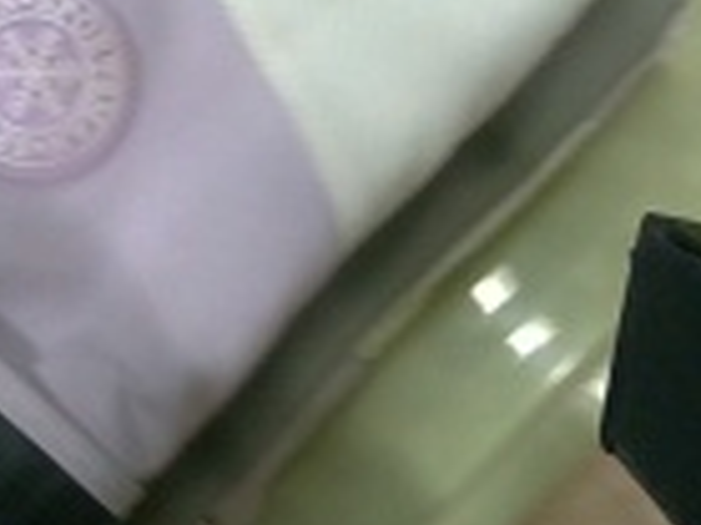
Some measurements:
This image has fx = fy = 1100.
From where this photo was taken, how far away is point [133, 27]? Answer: Close to 15.6 cm.
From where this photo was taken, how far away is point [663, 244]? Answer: Close to 9.7 cm.
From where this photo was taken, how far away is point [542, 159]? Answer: Close to 19.9 cm.
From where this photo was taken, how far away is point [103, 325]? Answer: Close to 14.6 cm.
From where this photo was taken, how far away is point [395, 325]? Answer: Close to 19.1 cm.
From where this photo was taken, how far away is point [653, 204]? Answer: Close to 22.3 cm.
